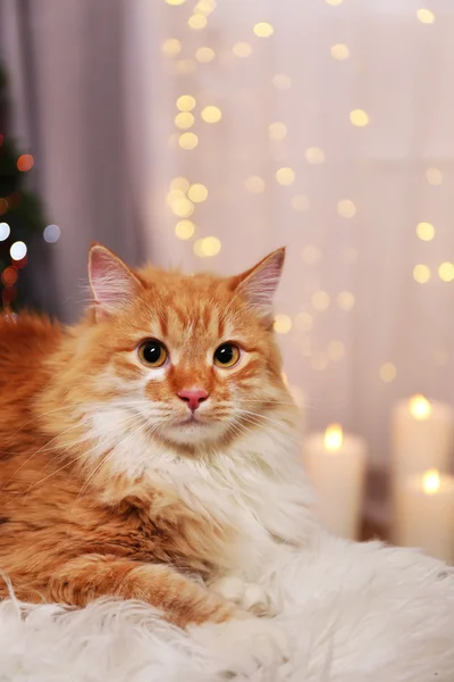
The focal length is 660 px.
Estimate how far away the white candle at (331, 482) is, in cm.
189.9
